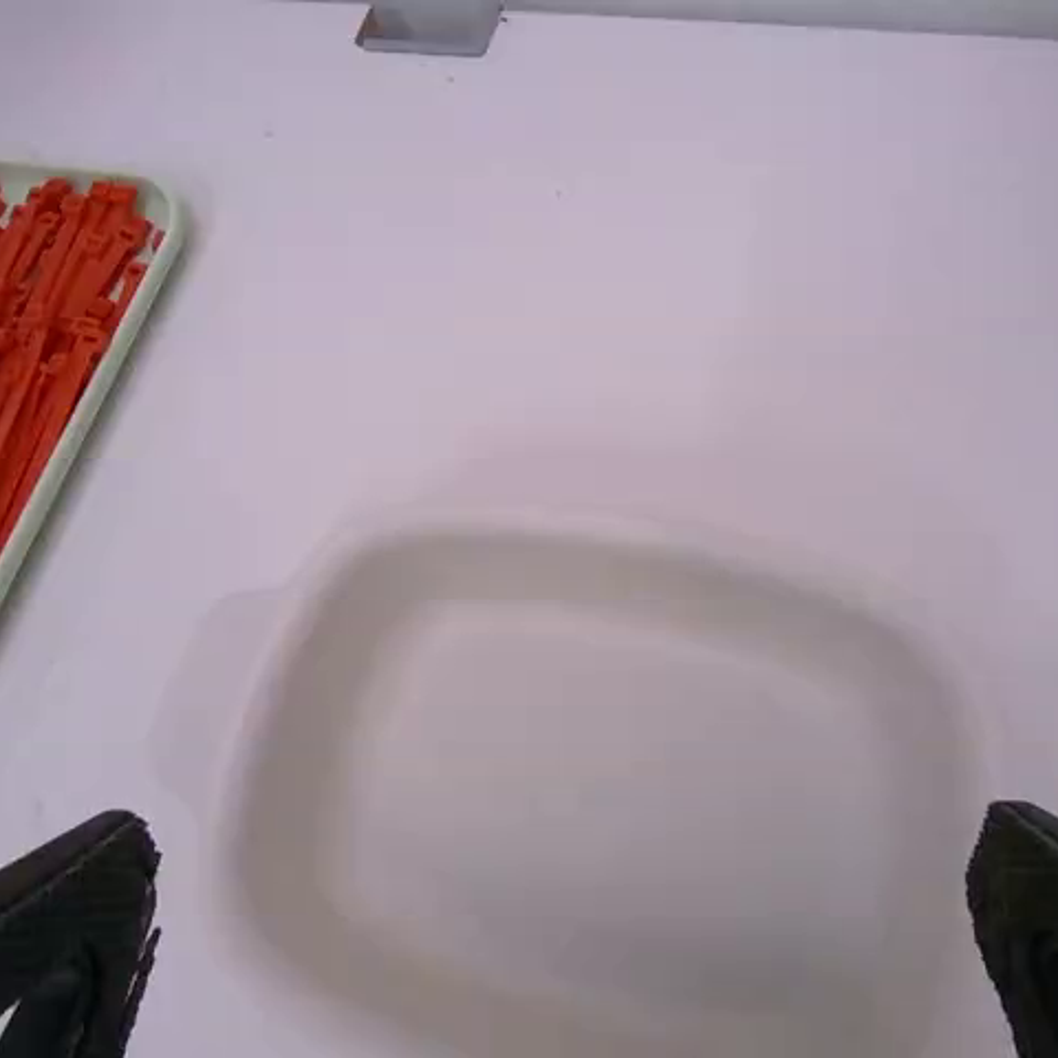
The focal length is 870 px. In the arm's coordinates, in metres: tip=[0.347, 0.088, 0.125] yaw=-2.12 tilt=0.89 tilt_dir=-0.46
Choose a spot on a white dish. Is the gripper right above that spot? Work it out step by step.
White dish: pixel (605, 752)
Spot straight below the gripper: (639, 902)
Offset right in the picture ~ -0.008 m
Offset up in the picture ~ 0.041 m
Picture right, in the arm's axes = (cos(yaw), sin(yaw)) = (cos(-2.12), sin(-2.12)) = (-0.522, -0.853)
Picture up, in the arm's axes = (-sin(yaw), cos(yaw)) = (0.853, -0.522)
Move = offset right * picture right + offset up * picture up = -0.008 * (-0.522, -0.853) + 0.041 * (0.853, -0.522) = (0.039, -0.015) m
New position = tip + move = (0.347, 0.088) + (0.039, -0.015) = (0.386, 0.073) m
Distance to move = sqrt(0.039**2 + (-0.015)**2) = 0.042 m
Lined up (within 0.02 m)? 0.042 >= 0.02, so no
